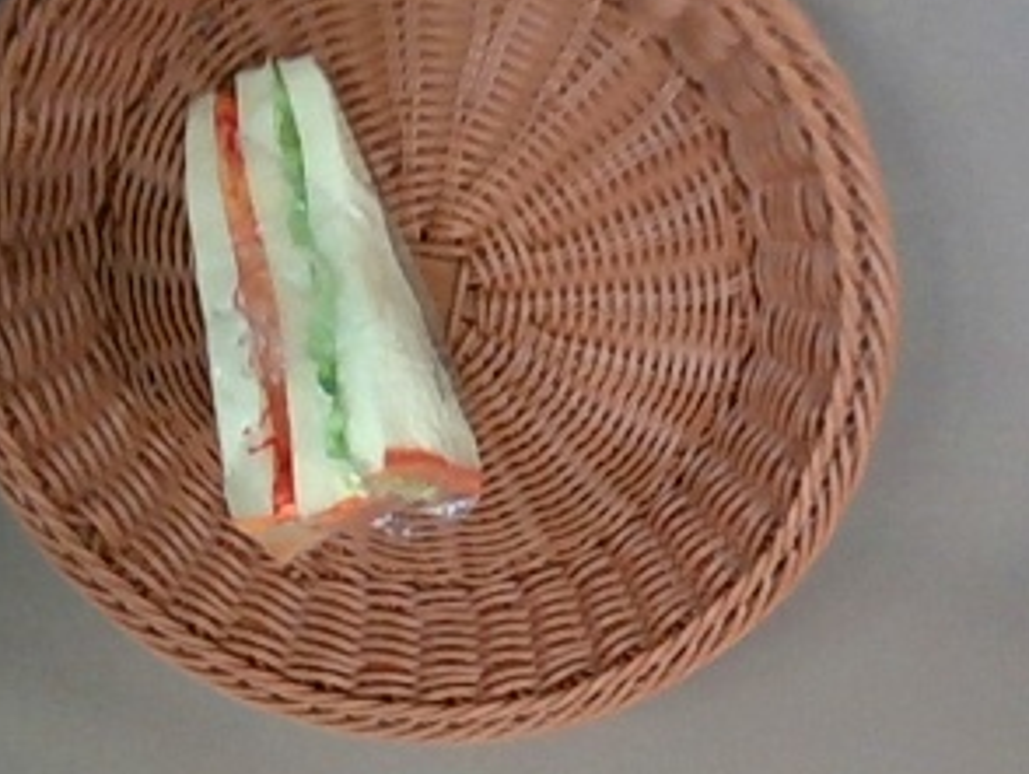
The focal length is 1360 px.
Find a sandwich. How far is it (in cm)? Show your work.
Position in the image: (316, 309)
Opposite edges: (203, 329), (410, 276)
Size in the image = sqrt((410 - 203)^2 + (329 - 276)^2) = 214 px
Actual size ≈ 6.3 cm
Depth = focal length * actual size / size in the image = 1360 * 6.3 / 214 = 40.0 cm
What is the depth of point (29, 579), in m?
0.517
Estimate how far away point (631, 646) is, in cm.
43.9
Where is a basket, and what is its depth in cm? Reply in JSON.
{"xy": [666, 302], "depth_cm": 43.2}
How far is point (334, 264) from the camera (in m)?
0.378
